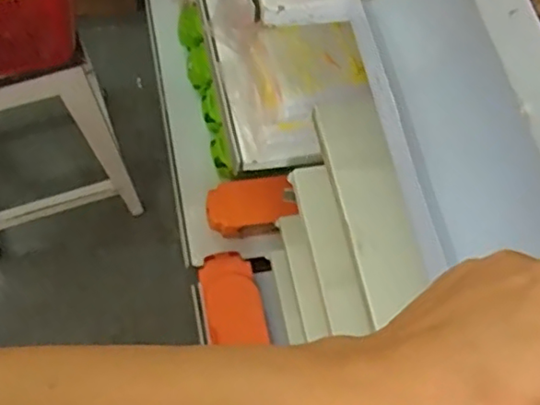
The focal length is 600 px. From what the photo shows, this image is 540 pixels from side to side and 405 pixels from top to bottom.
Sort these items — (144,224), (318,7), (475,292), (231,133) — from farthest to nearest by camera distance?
1. (144,224)
2. (231,133)
3. (318,7)
4. (475,292)

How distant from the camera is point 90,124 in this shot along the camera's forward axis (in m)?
1.123

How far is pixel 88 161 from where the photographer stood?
58.53 inches

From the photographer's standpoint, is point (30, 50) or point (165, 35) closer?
point (30, 50)

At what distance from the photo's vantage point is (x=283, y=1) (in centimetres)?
59.2

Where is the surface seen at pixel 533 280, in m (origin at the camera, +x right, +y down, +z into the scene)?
(0.091, 0.027, 0.230)

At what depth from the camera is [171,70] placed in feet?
5.819

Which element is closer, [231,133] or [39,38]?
[39,38]

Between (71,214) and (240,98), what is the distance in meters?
0.684

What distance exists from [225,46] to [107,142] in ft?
1.177

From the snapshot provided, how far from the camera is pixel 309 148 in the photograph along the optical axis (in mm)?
891

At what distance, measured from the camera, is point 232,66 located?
957 mm

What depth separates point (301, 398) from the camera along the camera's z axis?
9.01 inches

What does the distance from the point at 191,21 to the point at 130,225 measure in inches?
20.60

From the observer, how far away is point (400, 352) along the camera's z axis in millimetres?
229

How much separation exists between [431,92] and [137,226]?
1010 millimetres

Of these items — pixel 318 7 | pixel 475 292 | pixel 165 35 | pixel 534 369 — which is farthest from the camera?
pixel 165 35

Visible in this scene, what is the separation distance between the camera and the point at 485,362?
215 mm

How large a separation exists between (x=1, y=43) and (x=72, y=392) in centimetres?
69.6

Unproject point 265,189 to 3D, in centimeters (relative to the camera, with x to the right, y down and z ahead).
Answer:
(-1.3, -3.0, 133.4)

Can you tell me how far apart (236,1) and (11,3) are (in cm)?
32.1

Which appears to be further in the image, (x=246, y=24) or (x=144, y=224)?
(x=144, y=224)

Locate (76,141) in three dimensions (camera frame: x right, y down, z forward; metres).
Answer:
(-0.490, -0.155, 1.471)
